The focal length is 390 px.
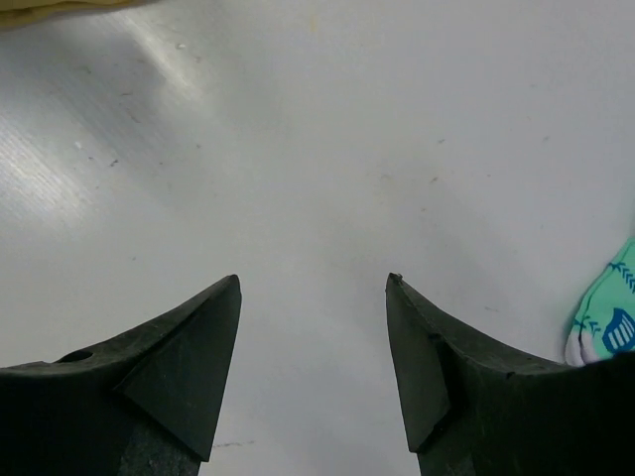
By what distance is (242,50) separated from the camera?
0.31 m

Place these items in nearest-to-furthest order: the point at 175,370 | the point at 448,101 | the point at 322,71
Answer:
1. the point at 175,370
2. the point at 322,71
3. the point at 448,101

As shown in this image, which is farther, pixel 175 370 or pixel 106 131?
pixel 106 131

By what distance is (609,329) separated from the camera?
0.41 metres

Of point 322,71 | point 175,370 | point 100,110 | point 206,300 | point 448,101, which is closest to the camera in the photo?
point 175,370

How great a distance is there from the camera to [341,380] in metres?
0.37

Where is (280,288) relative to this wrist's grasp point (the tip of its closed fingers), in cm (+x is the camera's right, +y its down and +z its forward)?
(-3.4, 2.7, 19.1)

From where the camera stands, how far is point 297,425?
36.0cm

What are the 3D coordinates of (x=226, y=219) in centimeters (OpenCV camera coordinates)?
(-8.1, -1.3, 32.1)

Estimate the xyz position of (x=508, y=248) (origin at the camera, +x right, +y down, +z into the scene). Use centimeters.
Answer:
(18.7, 1.3, 39.7)

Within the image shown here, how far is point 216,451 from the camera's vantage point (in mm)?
343

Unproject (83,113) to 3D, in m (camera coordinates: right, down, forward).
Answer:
(-0.178, -0.090, 0.285)

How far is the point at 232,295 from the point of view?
0.447 feet

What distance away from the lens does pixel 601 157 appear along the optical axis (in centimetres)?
41.4

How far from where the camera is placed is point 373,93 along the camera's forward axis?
1.114 feet

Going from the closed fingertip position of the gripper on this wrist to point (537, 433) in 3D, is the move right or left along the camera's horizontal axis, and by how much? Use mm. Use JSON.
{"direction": "right", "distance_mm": 31}

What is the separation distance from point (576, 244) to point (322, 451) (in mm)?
342

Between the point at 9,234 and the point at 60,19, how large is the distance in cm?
15.9

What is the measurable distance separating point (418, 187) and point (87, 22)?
29.2 centimetres

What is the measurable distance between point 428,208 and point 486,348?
0.30 meters

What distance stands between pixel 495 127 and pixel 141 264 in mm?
342

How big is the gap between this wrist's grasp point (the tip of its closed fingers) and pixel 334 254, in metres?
0.20

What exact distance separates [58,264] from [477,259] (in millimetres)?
367

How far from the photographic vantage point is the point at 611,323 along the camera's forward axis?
0.41 m

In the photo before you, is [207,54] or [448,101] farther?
[448,101]

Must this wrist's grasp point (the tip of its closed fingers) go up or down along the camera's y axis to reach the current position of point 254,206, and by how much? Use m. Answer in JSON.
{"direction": "up", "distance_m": 0.043}

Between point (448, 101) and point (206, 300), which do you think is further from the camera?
point (448, 101)
